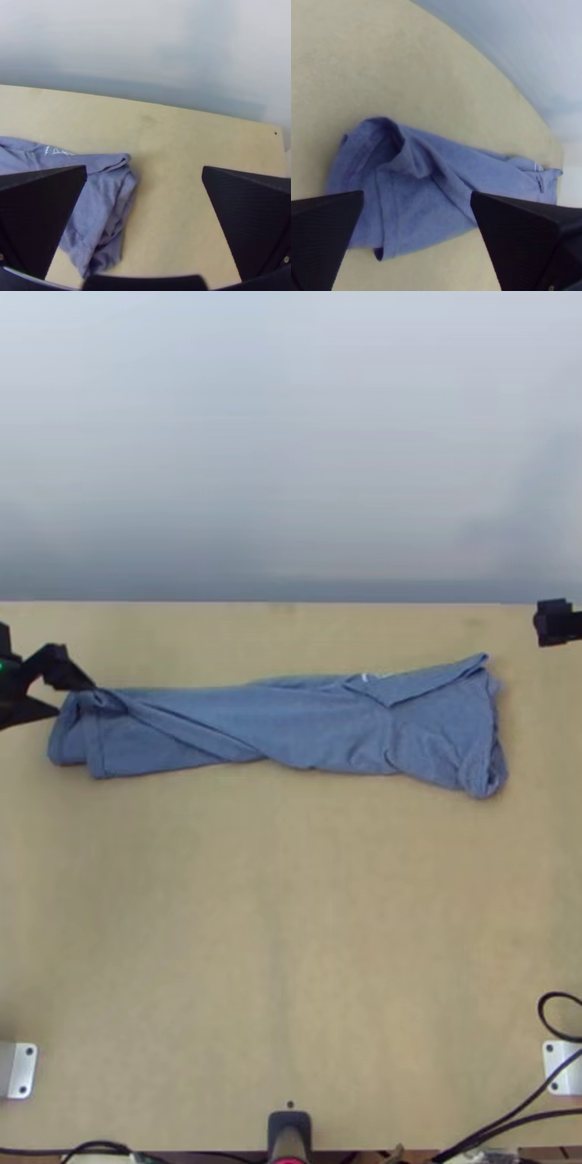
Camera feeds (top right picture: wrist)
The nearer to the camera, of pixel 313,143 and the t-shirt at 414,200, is pixel 313,143.
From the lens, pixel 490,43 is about 16 in away.
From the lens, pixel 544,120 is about 31 in away.
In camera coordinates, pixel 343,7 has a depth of 6 in.
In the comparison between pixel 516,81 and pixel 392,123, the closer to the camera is pixel 392,123.
